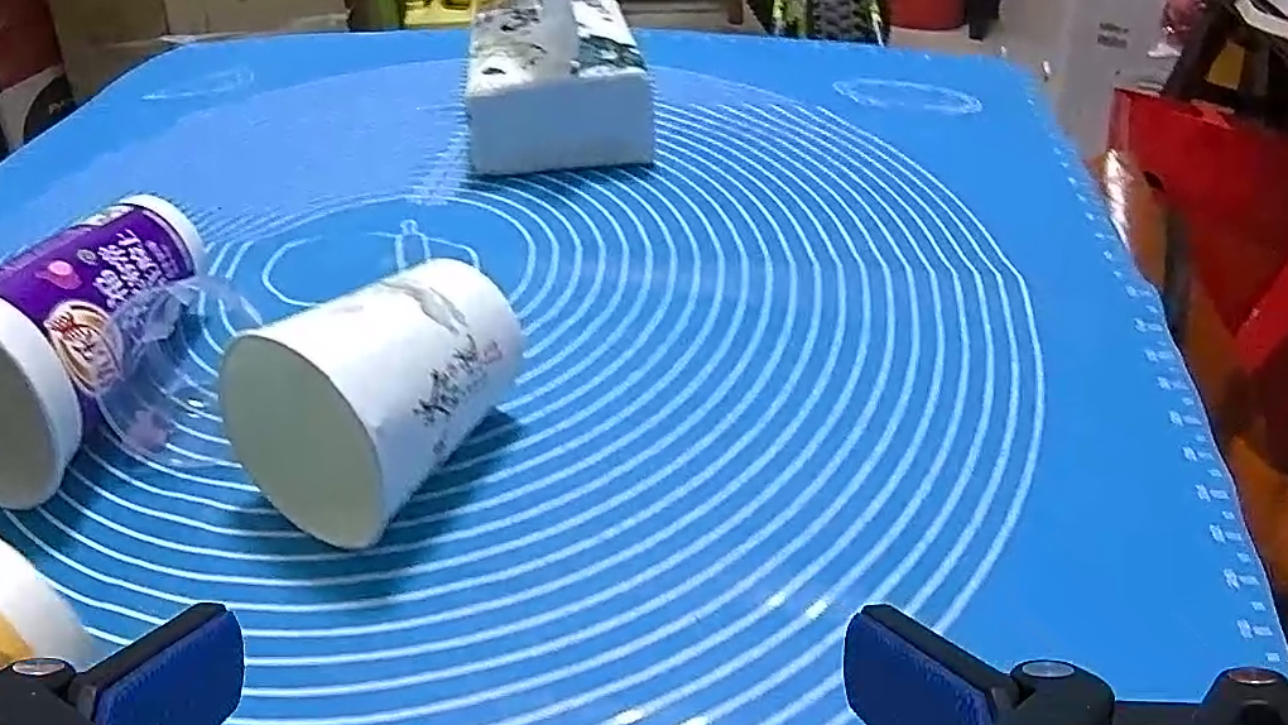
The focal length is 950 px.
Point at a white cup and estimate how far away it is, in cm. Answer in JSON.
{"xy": [346, 401], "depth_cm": 23.7}
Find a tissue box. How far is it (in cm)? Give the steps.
Location: (585, 115)
Endpoints: (464, 94), (649, 80)
Span in the image = sqrt((649 - 464)**2 + (94 - 80)**2) = 186 px
Physical span ~ 8.9 cm
Distance from the camera = focal length * physical span / span in the image = 950 * 8.9 / 186 = 45.5 cm
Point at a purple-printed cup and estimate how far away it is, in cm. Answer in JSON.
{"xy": [3, 371], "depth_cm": 25.7}
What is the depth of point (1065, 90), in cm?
136.4
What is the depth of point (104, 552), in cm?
27.6
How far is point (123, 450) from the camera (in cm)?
31.4
